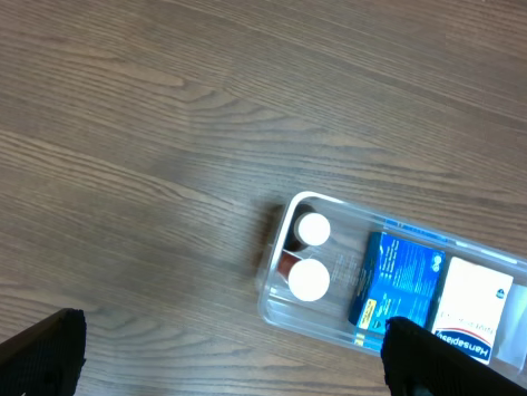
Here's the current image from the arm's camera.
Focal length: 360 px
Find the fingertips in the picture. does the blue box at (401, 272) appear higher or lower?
higher
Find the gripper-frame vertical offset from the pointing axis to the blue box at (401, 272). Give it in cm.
18.3 cm down
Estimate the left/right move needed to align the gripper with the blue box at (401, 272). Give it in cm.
19.2 cm to the right
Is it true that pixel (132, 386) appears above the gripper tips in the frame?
no
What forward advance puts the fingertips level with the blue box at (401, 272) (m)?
0.266 m
